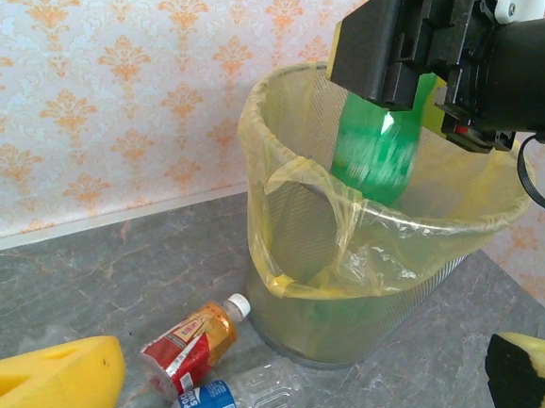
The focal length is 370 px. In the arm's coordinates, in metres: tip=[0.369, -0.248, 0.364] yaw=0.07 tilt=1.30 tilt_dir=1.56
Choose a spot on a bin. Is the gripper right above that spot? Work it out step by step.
Bin: at (260, 160)
Where the gripper would land: below the image
Gap right in the image: about -0.012 m
Gap up in the image: about 0.183 m
Image right, in the arm's axes = (cos(yaw), sin(yaw)) = (cos(0.07), sin(0.07)) = (0.998, 0.070)
Image up, in the arm's axes = (-sin(yaw), cos(yaw)) = (-0.070, 0.998)
Move = gap right * image right + gap up * image up = -0.012 * (0.998, 0.070) + 0.183 * (-0.070, 0.998) = (-0.025, 0.182) m
Goal = tip + move = (0.369, -0.248) + (-0.025, 0.182) = (0.344, -0.066) m
Distance to move = sqrt((-0.025)^2 + 0.182^2) = 0.184 m
Lined up (within 0.02 m)? 0.184 >= 0.02, so no
